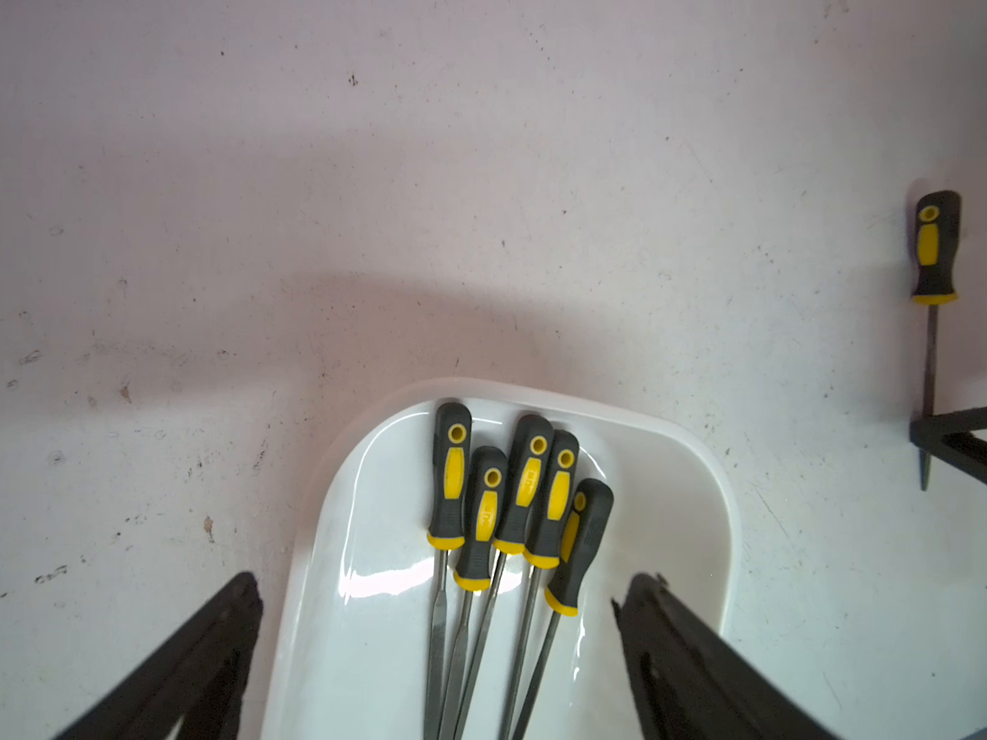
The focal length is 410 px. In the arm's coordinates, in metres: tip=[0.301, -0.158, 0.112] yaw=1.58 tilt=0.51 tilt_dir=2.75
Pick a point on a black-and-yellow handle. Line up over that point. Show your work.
Black-and-yellow handle: at (451, 427)
Where the gripper would land: (393, 478)
Gap right in the image: about 0.024 m
Gap up in the image: about 0.024 m
Image right, in the arm's axes = (cos(yaw), sin(yaw)) = (cos(1.58), sin(1.58)) = (-0.009, 1.000)
Image up, in the arm's axes = (-sin(yaw), cos(yaw)) = (-1.000, -0.009)
Move = gap right * image right + gap up * image up = 0.024 * (-0.009, 1.000) + 0.024 * (-1.000, -0.009) = (-0.024, 0.024) m
Target = tip + move = (0.301, -0.158) + (-0.024, 0.024) = (0.277, -0.134) m
Distance to move = sqrt((-0.024)^2 + 0.024^2) = 0.034 m
Lined up before the move (within 0.02 m)? 0.034 >= 0.02, so no
